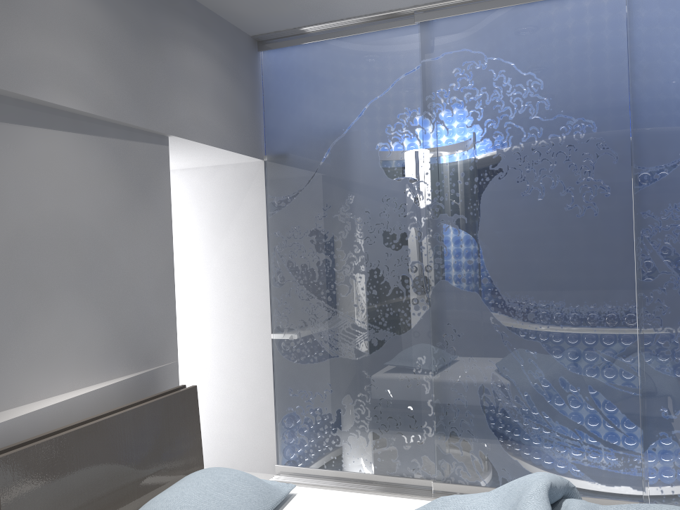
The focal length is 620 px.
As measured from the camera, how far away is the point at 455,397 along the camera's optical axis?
3483mm

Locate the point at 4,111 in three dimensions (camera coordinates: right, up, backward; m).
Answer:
(-1.18, 0.50, -2.21)

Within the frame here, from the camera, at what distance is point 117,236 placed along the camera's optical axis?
8.89 ft

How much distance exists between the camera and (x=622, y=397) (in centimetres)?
316

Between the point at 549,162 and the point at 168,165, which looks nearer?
the point at 168,165

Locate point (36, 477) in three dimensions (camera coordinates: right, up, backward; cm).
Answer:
(-97, -71, -201)

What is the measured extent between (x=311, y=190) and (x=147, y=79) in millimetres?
1244

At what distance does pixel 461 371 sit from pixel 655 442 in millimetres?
1014

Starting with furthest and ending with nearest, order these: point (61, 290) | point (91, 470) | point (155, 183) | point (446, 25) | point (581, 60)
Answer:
point (446, 25), point (581, 60), point (155, 183), point (61, 290), point (91, 470)

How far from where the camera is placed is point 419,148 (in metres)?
3.56

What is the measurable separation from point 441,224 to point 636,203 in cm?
100

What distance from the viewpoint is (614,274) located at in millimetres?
3164

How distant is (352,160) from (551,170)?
1.13 meters

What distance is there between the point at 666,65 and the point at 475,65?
3.08ft

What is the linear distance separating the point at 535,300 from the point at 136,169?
212 centimetres

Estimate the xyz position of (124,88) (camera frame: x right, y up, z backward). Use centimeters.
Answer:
(-94, 72, -272)

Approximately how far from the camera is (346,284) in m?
3.74

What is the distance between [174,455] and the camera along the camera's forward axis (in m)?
2.65

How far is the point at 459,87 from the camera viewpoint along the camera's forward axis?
3.44 meters

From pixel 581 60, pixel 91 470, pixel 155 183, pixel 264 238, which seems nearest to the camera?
pixel 91 470

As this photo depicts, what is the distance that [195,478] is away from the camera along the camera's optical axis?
7.54 feet

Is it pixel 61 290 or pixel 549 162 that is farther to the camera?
pixel 549 162

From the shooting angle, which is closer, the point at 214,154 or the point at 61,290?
the point at 61,290
